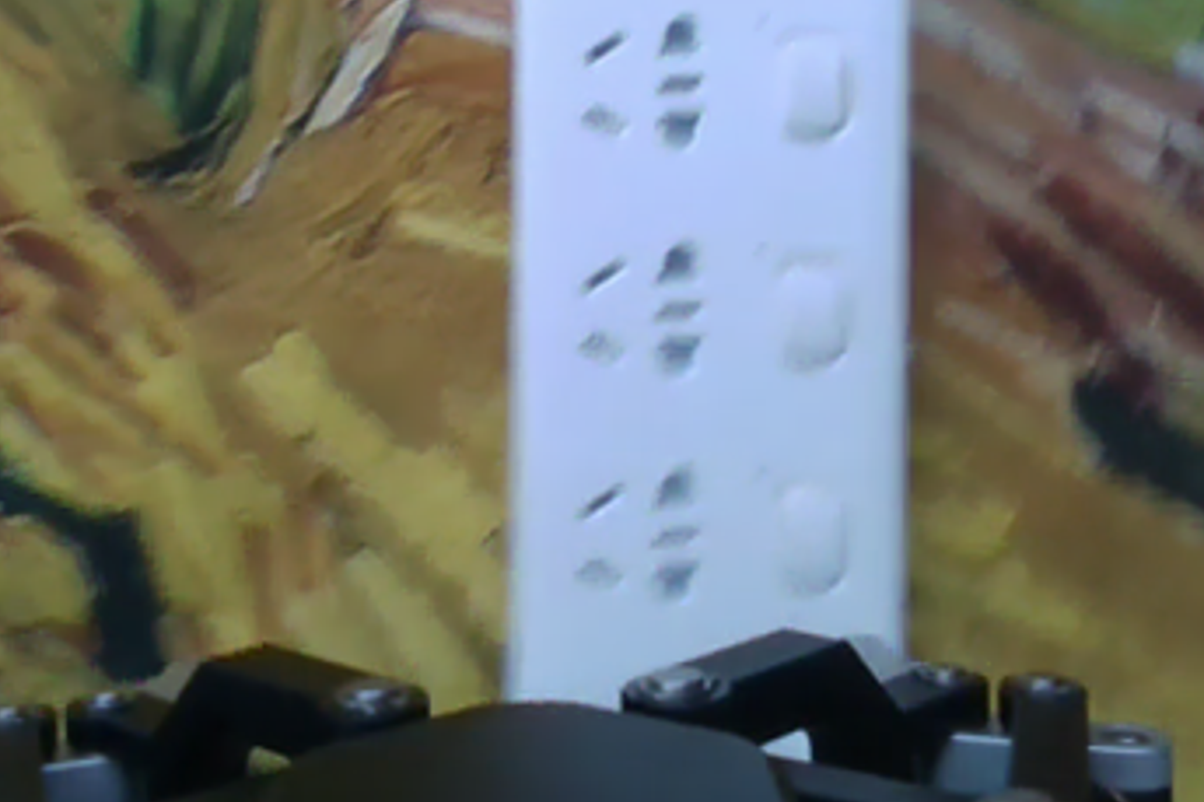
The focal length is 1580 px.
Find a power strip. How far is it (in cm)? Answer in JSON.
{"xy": [708, 57], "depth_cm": 29.0}
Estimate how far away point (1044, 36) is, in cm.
32.4
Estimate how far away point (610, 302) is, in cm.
29.1
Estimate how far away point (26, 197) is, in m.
0.312
